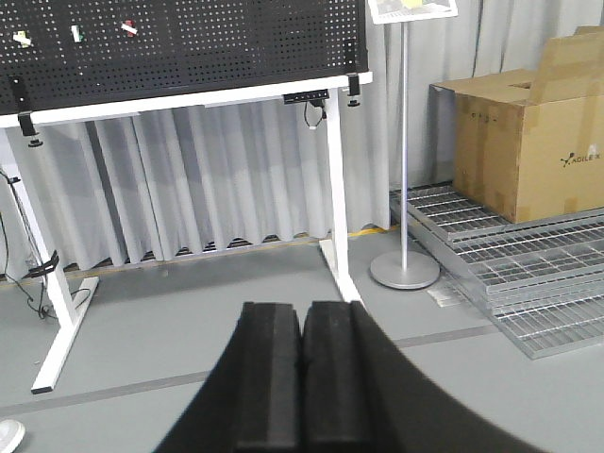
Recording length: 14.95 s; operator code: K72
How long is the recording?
14.95 s
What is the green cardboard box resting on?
The cardboard box is brown, not green, and it rests on a metal rack.
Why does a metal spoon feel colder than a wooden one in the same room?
Metal conducts heat away from your hand faster than wood does.
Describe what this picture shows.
A white table with a dark panel above it stands on a grey floor, with a cardboard box on a metal rack to the right and dark gripper fingers in the foreground.
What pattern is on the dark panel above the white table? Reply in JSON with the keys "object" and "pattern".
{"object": "dark panel", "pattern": "rows of small dots"}
From where the camera sits, does the point at (54, 248) lie nearer than the point at (130, 28)? Return a boolean.
False
